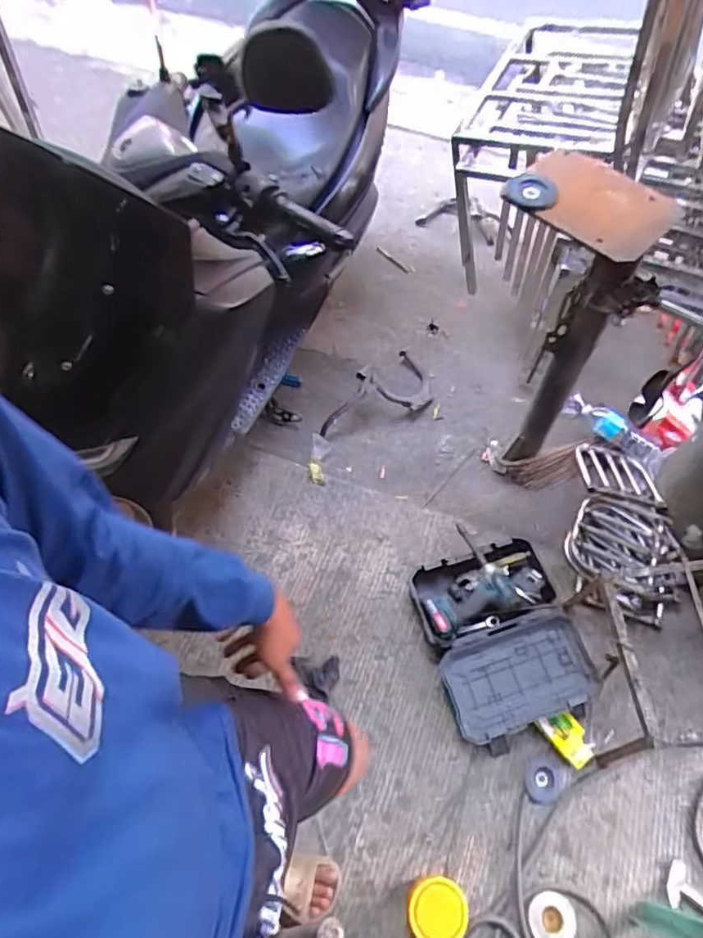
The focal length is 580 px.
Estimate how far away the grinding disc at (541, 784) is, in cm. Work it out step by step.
Opposite edges: (544, 756), (544, 805)
Physical span: about 11.9 cm
Span in pixels = 805 - 756 = 49 px
Distance from the camera = focal length * physical span / span in pixels = 580 * 11.9 / 49 = 140.9 cm
